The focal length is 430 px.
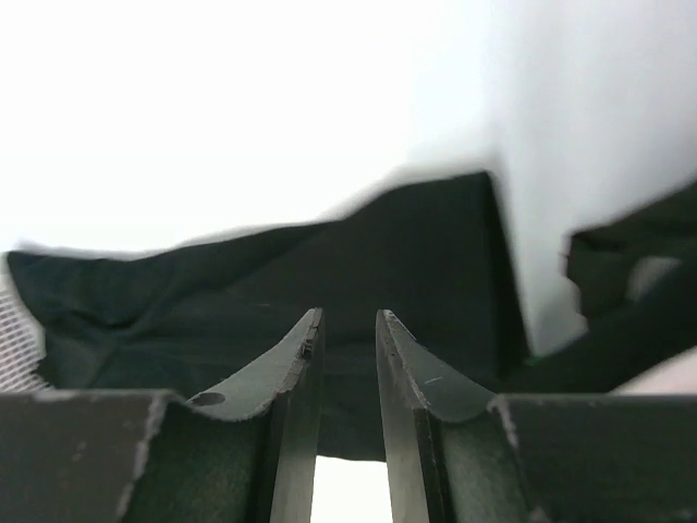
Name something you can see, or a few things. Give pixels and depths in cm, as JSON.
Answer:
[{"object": "shirt", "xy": [327, 262], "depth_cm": 29.4}]

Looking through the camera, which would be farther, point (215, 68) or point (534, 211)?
point (215, 68)

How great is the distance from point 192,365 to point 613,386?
38.9 cm

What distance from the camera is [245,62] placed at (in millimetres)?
310

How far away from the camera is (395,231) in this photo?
260 millimetres

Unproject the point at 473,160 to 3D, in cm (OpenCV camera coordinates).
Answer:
(6.9, -6.0, 24.5)

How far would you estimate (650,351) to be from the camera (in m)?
0.150

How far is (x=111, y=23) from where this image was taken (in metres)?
0.373

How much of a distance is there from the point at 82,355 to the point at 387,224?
18.90 inches

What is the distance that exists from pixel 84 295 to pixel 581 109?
516mm

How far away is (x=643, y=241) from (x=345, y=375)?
219 mm

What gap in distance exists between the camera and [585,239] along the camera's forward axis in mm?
220

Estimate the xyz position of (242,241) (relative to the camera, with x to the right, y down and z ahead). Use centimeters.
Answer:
(-9.0, -1.9, 34.4)

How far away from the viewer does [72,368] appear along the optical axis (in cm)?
58.0

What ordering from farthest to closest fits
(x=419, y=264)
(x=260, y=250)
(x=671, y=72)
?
(x=260, y=250), (x=419, y=264), (x=671, y=72)

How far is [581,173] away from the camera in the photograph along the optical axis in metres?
0.219

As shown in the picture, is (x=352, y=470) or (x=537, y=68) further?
(x=352, y=470)

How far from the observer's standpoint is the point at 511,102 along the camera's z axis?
0.745 feet
